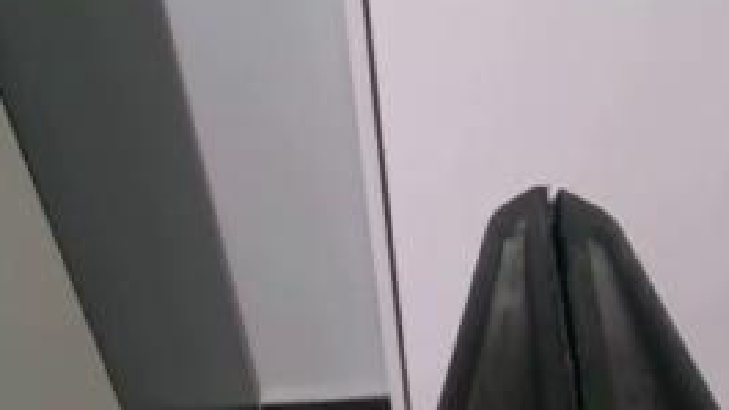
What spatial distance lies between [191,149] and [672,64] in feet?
1.565

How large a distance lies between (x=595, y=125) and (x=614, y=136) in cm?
1.4

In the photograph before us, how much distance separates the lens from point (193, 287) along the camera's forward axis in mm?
812

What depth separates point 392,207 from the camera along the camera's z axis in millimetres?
546

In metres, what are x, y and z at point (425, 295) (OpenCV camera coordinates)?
(0.042, 0.060, 0.584)

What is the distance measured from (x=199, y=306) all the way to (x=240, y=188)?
0.121 meters

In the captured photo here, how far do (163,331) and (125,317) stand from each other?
86 mm

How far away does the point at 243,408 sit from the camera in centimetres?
95.3

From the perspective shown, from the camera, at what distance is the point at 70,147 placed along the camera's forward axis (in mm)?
580

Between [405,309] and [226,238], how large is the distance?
0.354 meters

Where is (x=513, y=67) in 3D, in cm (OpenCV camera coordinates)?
(8.4, -7.5, 49.1)

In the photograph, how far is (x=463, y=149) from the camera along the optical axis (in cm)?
52.2

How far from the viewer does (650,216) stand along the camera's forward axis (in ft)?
1.770

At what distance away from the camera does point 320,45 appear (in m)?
0.787

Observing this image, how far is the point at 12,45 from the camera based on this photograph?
0.510 metres

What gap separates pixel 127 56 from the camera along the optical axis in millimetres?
685

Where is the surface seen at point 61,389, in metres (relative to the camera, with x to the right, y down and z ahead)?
(-0.205, 0.128, 0.638)

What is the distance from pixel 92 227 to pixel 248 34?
25.2 cm
